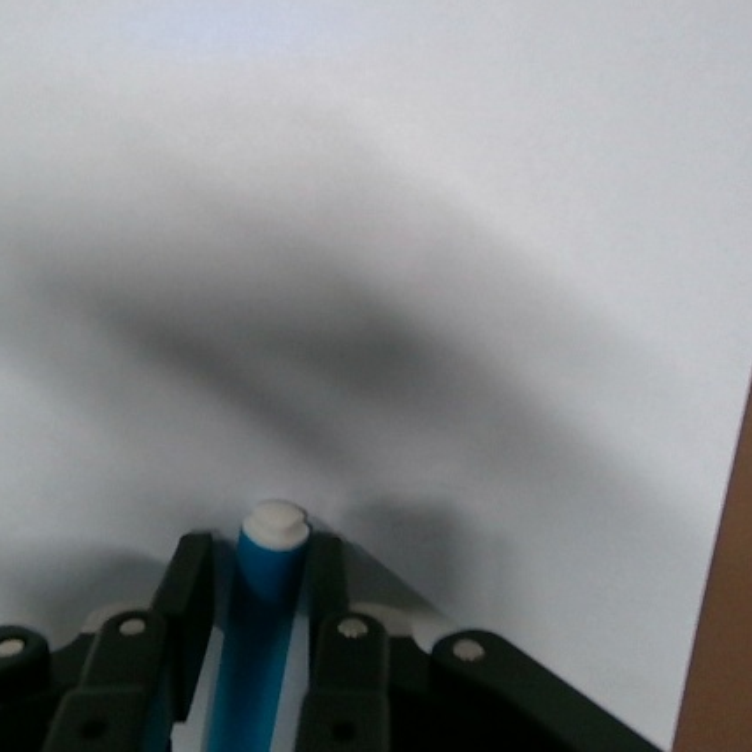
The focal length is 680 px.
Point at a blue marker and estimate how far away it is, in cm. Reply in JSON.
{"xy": [276, 531], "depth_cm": 14.9}
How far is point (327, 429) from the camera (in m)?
0.16
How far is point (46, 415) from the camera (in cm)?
15.7
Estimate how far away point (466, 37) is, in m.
0.14
